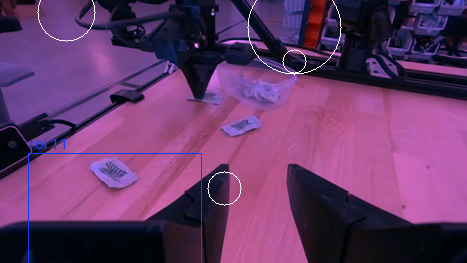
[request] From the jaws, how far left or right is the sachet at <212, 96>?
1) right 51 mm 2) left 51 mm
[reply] 2
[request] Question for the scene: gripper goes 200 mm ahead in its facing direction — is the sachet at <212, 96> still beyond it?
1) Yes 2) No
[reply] 1
